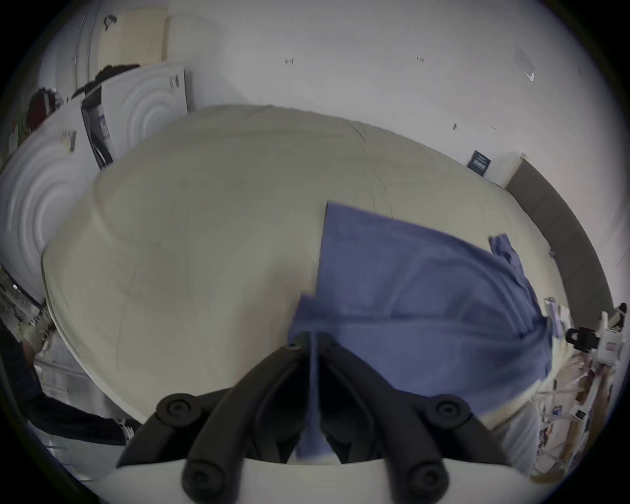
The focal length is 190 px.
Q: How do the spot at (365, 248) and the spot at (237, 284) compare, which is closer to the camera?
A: the spot at (237, 284)
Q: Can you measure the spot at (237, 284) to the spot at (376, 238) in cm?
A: 22.9cm
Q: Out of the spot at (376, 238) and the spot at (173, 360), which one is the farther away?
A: the spot at (376, 238)
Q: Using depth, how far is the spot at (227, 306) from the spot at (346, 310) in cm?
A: 14.9cm
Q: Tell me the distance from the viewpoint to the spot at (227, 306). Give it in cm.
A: 20.8cm
